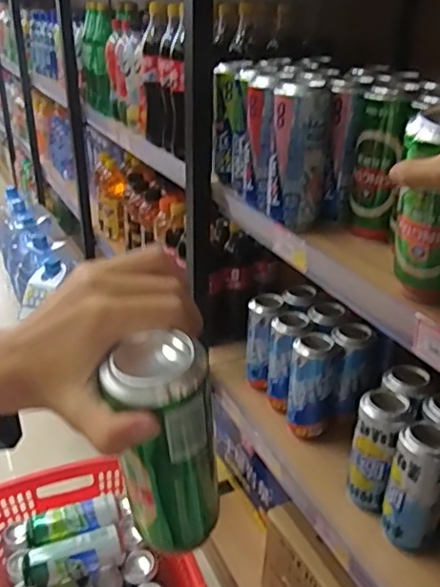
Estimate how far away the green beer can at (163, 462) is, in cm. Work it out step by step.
Edge pixels: (149, 331), (173, 553)
Real size ≈ 14.6 cm
Size in pixels = √((173 − 149)² + (553 − 331)²) = 223 px
Focal length ≈ 550 px
Distance from the camera = focal length × real size / size in pixels = 550 × 14.6 / 223 = 36.0 cm
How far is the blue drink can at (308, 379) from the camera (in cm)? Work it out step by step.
Edge pixels: (315, 332), (306, 440)
Real size ≈ 16.2 cm
Size in pixels = √((315 − 306)² + (440 − 332)²) = 108 px
Distance from the camera = focal length × real size / size in pixels = 550 × 16.2 / 108 = 82.5 cm
